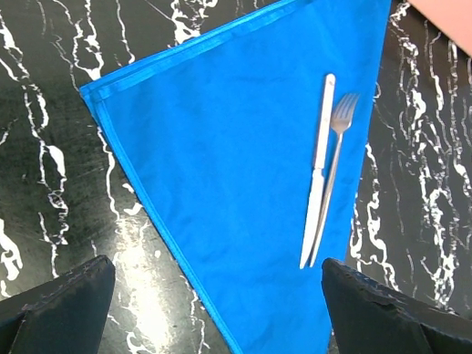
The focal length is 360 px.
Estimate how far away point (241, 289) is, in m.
0.383
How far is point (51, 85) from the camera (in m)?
0.297
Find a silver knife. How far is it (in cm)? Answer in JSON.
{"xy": [315, 199], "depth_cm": 42.5}
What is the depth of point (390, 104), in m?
0.491
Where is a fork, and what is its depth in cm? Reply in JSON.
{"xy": [342, 119], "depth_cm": 42.7}
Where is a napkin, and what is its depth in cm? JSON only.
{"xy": [208, 121], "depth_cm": 36.2}
